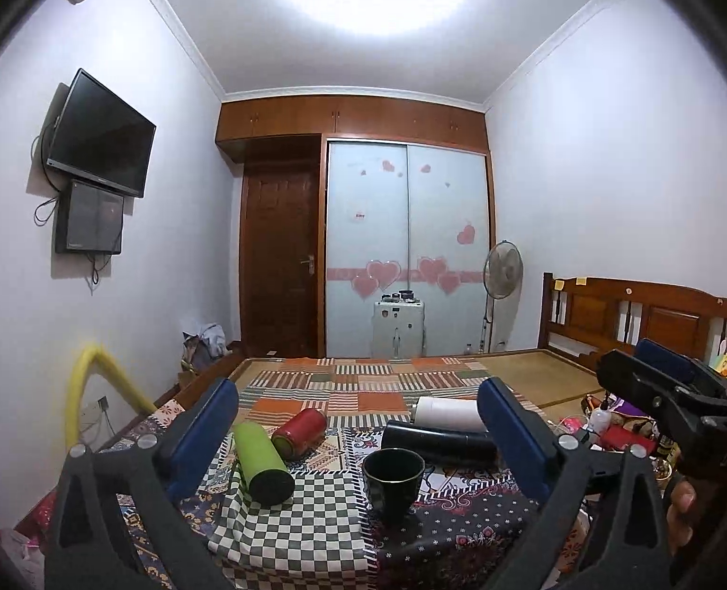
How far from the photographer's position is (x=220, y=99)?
6.739 ft

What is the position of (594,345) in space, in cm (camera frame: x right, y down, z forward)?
(128.4, 27.7, 122.3)

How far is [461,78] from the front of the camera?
1898 mm

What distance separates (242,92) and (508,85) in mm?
2410

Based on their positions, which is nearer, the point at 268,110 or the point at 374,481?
the point at 374,481

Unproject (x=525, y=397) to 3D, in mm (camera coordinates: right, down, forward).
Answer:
(686, 430, 1036)

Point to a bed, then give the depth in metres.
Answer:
(406, 375), 1.370 metres

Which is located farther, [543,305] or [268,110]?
[268,110]

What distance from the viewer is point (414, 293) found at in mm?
2467

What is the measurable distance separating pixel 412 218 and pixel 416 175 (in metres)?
0.402

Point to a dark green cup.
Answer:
(392, 479)

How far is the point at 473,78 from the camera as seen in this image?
1.864 meters

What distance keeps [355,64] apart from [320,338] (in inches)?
91.77

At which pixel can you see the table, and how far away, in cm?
(311, 536), 25.8 cm

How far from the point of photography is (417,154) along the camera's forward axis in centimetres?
236.1

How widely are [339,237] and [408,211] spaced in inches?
24.80

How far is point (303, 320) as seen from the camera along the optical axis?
3.028 meters

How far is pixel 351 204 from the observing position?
7.806 feet

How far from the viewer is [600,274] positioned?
3.988 feet

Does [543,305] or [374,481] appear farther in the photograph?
[543,305]
